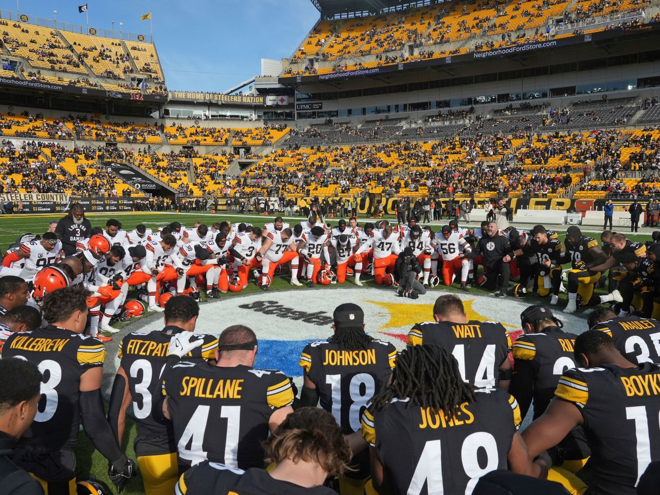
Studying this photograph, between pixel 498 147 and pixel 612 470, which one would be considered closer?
pixel 612 470

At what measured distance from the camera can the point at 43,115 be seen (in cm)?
5551

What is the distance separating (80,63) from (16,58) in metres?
7.18

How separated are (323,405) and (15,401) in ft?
6.59

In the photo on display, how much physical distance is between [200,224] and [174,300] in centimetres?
770

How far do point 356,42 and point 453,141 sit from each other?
24472 millimetres

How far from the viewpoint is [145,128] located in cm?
6120

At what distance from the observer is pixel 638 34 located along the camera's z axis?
40.4 m

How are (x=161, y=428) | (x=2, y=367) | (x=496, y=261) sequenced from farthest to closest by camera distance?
1. (x=496, y=261)
2. (x=161, y=428)
3. (x=2, y=367)

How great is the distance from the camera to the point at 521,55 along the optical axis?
4716 centimetres

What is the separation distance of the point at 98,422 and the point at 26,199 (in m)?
40.8

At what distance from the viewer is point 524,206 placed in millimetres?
30934

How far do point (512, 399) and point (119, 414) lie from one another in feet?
10.0

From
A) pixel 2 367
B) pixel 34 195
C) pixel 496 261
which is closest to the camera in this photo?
pixel 2 367

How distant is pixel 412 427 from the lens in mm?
2450

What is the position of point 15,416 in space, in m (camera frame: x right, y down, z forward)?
(-1.56, 0.84, 2.38)

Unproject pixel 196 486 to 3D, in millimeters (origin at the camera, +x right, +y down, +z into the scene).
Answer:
(-543, 978, 1949)

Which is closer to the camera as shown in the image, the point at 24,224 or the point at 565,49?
the point at 24,224

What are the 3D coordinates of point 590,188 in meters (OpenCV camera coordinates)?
(17.55, -4.00, 31.50)

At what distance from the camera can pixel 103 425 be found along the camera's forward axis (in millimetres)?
3642

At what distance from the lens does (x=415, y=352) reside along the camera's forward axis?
274cm

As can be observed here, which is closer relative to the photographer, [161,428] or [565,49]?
[161,428]

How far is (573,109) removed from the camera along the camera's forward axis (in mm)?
44789
